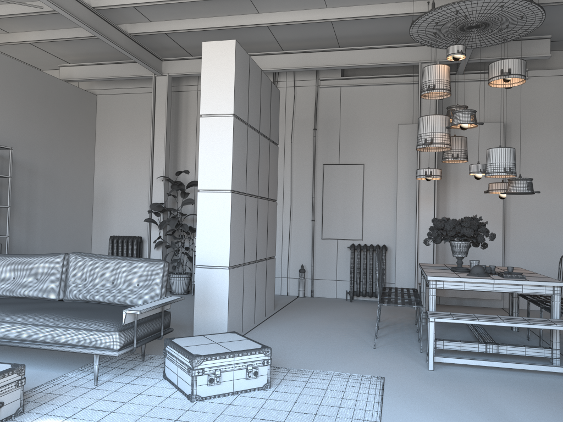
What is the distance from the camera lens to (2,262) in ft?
15.3

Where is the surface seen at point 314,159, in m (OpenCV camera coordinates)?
(0.58, -0.91, 8.62)

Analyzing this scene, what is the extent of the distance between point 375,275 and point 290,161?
2501mm

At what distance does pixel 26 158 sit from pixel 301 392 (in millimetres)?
6455

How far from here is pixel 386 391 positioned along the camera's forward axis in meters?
3.75

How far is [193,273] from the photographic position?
843 cm

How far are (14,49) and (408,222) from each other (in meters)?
7.69

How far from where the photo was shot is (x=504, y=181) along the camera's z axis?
7.95 m

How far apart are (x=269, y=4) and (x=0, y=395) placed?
5.75m

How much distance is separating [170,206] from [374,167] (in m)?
3.89

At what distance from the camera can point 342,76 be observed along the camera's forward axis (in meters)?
8.81

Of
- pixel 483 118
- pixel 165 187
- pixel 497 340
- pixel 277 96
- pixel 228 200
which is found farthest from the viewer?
pixel 165 187

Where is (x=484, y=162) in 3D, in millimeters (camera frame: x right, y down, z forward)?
(3279, -785, 7870)

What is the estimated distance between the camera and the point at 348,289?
334 inches

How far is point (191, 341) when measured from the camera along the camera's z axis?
389 cm

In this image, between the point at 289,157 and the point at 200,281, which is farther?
the point at 289,157

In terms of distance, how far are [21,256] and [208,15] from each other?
14.5ft

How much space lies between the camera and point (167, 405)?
11.0 ft

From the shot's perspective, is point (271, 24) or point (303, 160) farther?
point (303, 160)

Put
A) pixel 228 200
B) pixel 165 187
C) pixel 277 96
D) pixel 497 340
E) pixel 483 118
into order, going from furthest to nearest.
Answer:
pixel 165 187, pixel 483 118, pixel 277 96, pixel 497 340, pixel 228 200

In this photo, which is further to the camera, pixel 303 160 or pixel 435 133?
pixel 303 160

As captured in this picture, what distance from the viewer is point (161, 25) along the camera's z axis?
24.4ft

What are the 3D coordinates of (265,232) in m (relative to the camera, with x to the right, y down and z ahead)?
(-0.21, 0.29, 6.60)
